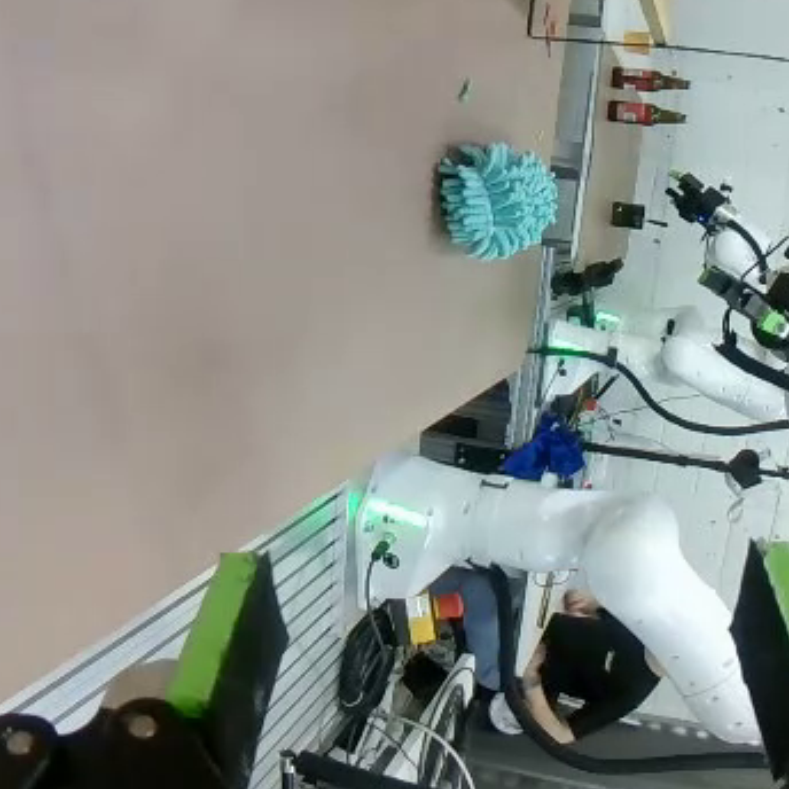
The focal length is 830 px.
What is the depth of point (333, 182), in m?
0.531
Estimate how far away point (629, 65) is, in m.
2.334
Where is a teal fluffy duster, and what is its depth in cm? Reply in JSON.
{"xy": [498, 193], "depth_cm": 74.0}
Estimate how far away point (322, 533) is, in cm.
92.0
